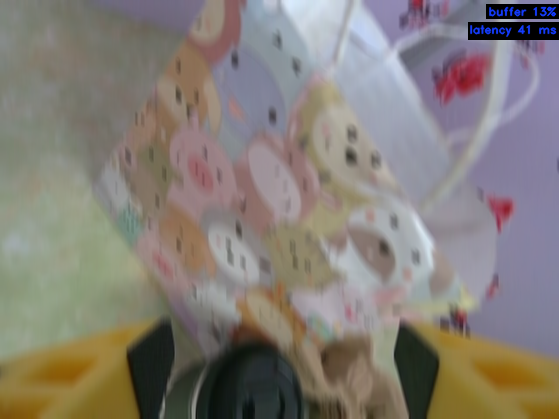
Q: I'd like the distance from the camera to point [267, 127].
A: That's 18.7cm.
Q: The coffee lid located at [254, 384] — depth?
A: I'd estimate 23.3cm.
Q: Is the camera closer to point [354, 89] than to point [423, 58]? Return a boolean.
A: true
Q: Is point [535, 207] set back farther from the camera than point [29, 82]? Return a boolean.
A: true
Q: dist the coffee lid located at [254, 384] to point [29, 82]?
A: Close to 35.5cm.
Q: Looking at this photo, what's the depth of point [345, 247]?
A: Close to 19.2cm.
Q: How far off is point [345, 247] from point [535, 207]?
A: Looks like 58.1cm.
